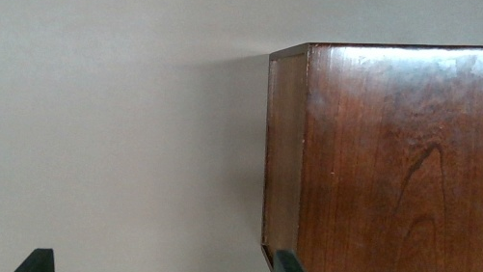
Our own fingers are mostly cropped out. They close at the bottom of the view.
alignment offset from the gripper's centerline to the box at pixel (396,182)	right: 26.0 cm / down: 2.7 cm
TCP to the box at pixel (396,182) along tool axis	27.8 cm
